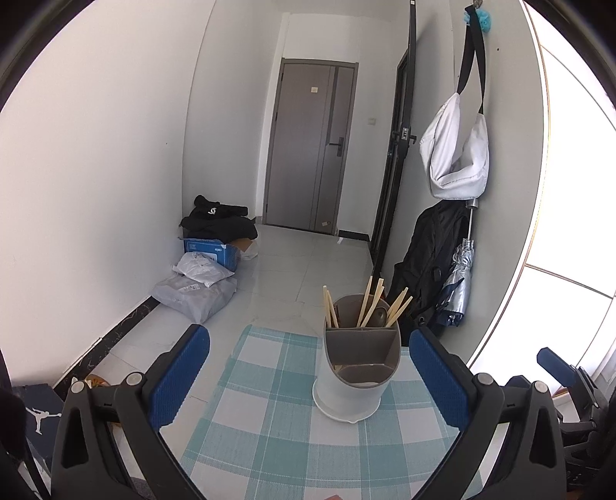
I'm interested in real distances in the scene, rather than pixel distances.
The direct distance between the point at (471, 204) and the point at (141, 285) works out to 137 cm.
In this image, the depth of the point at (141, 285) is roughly 97 cm.
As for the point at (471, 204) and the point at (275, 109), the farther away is the point at (275, 109).
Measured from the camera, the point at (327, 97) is 207 cm away.
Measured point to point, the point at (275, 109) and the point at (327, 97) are 58 cm apart.
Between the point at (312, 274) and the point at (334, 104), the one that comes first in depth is the point at (312, 274).
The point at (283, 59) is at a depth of 192 cm.
